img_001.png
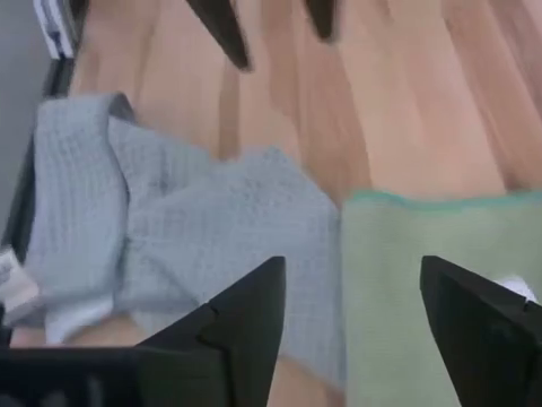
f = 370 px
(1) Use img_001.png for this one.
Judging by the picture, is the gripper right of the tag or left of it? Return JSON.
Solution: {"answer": "right"}
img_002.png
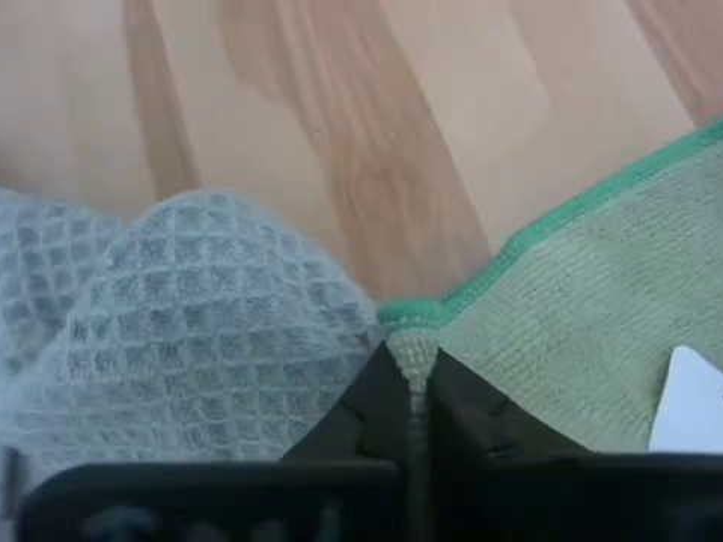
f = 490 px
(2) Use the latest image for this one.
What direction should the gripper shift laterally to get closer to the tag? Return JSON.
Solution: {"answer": "right"}
